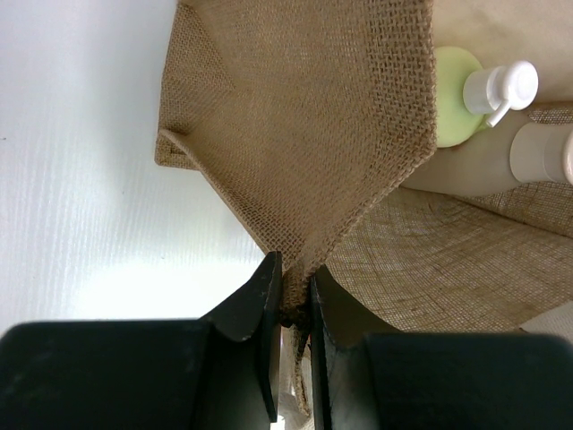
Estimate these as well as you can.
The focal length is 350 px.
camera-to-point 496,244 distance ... 0.258 m
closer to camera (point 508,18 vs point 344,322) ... point 344,322
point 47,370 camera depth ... 0.032 m
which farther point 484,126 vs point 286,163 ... point 484,126
